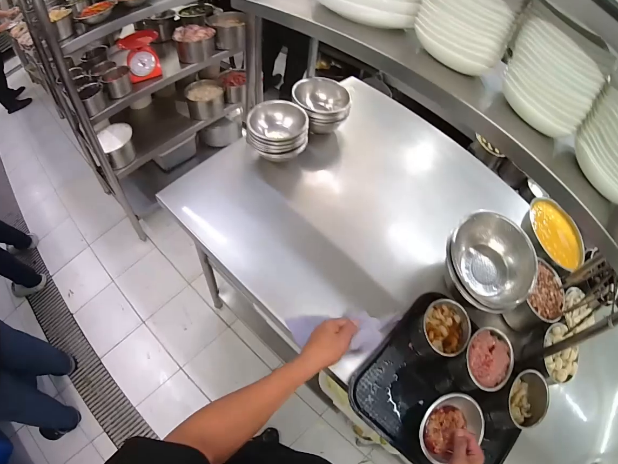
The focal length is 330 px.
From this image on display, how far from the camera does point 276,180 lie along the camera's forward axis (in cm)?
91.3

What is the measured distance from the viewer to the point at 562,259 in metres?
0.752

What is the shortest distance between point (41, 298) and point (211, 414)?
5.674 feet

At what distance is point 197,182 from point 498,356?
0.889 m

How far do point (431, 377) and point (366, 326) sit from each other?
318mm

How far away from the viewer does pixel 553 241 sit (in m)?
0.785

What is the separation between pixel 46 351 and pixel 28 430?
0.487m

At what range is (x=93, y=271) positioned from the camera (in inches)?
60.13

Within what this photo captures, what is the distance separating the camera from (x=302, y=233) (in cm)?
88.5

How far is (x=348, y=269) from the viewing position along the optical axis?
83.9 cm

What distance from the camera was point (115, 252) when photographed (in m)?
1.586

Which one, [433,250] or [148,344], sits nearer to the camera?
[433,250]

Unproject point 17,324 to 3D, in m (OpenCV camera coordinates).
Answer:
(-1.558, 0.485, 1.235)

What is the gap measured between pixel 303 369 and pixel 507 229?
0.595 m

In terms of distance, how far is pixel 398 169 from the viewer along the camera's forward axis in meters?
1.086

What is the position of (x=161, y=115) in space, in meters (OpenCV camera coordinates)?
(-0.733, -0.608, 1.510)

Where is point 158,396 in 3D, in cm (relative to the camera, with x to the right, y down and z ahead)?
(-68.6, 76.9, 130.2)

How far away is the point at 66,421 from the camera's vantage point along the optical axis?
1.047 m

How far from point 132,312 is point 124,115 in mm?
1044
